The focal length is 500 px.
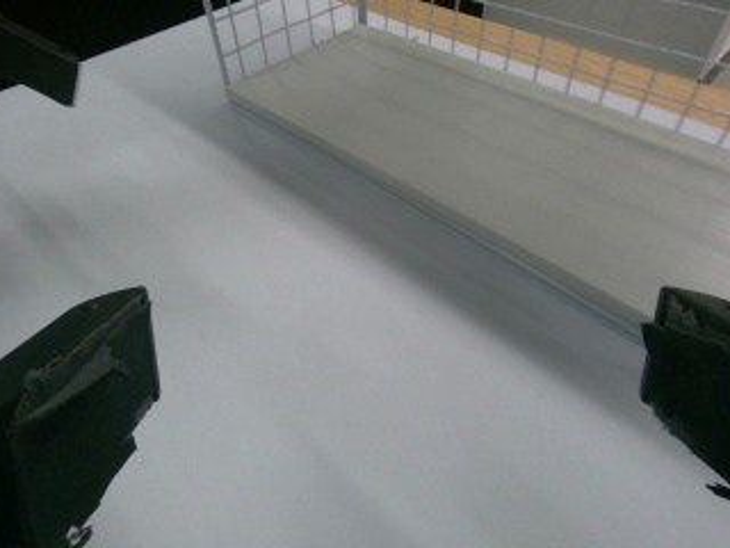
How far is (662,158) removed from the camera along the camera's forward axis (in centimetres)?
30.0

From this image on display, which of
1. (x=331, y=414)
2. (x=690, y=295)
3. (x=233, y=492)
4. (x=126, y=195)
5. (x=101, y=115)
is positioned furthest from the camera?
(x=101, y=115)

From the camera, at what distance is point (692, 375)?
0.255 ft

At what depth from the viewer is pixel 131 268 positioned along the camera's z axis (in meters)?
0.280

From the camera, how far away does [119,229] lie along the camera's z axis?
302 millimetres

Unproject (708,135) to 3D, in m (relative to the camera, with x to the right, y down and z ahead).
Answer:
(0.221, -0.089, 0.322)

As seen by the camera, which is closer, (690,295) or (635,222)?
(690,295)

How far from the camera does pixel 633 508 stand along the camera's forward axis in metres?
0.188

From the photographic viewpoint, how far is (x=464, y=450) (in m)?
0.205

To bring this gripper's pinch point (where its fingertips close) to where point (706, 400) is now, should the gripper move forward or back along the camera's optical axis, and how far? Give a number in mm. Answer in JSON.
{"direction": "back", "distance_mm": 37}

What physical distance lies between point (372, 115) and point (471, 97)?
2.87 inches

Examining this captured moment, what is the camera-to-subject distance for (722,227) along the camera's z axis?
26.0cm

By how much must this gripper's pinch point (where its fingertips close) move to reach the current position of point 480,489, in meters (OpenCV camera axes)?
(0.038, 0.078, 0.082)

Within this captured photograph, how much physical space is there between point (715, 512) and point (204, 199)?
0.302 m

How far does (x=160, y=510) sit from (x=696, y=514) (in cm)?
20.4

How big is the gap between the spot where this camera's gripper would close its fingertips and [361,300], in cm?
14.7

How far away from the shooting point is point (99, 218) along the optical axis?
1.018 ft

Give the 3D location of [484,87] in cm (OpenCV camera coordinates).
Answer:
(8.8, -13.7, 36.6)

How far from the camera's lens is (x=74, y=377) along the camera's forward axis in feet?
0.211

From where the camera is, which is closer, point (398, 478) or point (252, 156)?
point (398, 478)

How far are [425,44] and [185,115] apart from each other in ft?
0.677

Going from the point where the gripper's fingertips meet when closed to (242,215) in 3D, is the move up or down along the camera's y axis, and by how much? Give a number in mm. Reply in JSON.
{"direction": "up", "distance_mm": 43}

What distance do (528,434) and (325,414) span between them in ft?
0.283

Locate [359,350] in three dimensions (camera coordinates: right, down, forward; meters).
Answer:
(-0.003, 0.037, 0.239)

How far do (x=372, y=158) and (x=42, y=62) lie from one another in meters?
0.180

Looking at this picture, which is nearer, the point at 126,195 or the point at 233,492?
the point at 233,492

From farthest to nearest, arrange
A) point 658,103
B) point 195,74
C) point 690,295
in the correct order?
1. point 195,74
2. point 658,103
3. point 690,295
